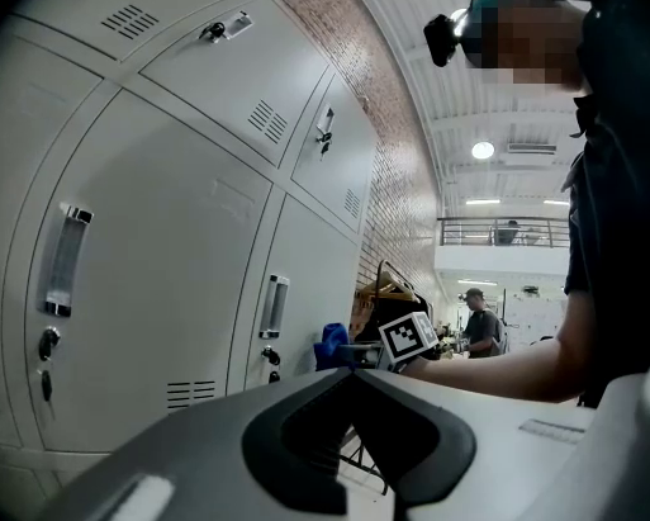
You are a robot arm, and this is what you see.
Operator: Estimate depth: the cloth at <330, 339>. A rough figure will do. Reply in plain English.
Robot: The estimated depth of the cloth at <330, 339> from the camera is 0.36 meters.
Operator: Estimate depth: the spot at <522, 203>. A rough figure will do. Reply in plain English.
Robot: The estimated depth of the spot at <522, 203> from the camera is 3.66 meters.
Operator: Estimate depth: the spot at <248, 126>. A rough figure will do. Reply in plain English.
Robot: The estimated depth of the spot at <248, 126> from the camera is 0.27 meters.
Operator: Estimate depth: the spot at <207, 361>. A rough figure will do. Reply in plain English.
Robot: The estimated depth of the spot at <207, 361> from the camera is 0.22 meters.
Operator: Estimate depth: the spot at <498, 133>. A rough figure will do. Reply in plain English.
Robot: The estimated depth of the spot at <498, 133> from the camera is 2.96 meters.
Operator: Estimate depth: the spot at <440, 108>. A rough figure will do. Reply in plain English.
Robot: The estimated depth of the spot at <440, 108> from the camera is 3.23 meters.
